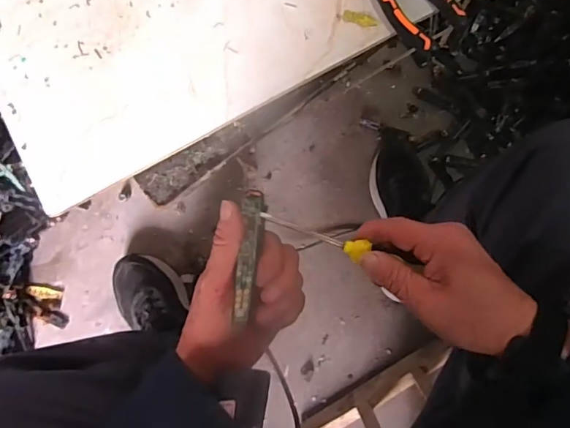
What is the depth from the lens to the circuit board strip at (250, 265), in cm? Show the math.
Opposite edges: (255, 190), (243, 326)
Real size across the line of sight ≈ 9.8 cm
Size in pixels = √((255 − 243)² + (326 − 190)²) = 137 px
Focal length ≈ 460 px
Distance = focal length × real size ÷ size in pixels = 460 × 9.8 ÷ 137 = 32.9 cm
